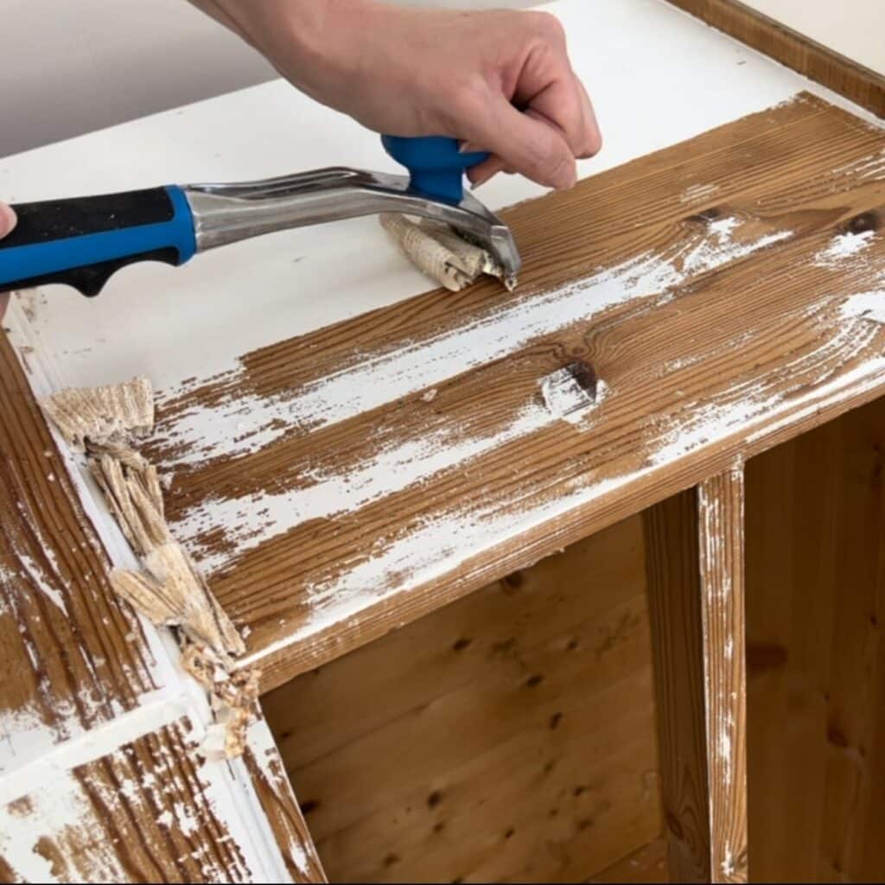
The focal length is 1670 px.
The surface at x=60, y=390 from the blue handle grip near x=434, y=163, distance? A rough figure will do.
=> About 27 cm.
Range to the blue handle grip near x=434, y=163? A rough figure will do.
=> About 104 cm.
Given 190 cm, is the paint debris pile near x=157, y=550 nearer the camera than that?
=> Yep.
Is it the surface at x=60, y=390 or the surface at x=784, y=71 that's closer to the camera?
=> The surface at x=60, y=390.
In three-dimensional space, how far apart are the surface at x=847, y=43 and the paint debris pile near x=157, y=550? A rough figure will do.
=> About 66 cm.
Measure how far the surface at x=784, y=71 and the surface at x=391, y=186 are from each other. A rough figure will do.
=> About 34 cm.
What's the depth of the surface at x=391, y=186 in this frame? A rough figure will do.
=> About 105 cm.
Depth estimate for the surface at x=847, y=43, please. A rough figure will do.
=> About 122 cm.
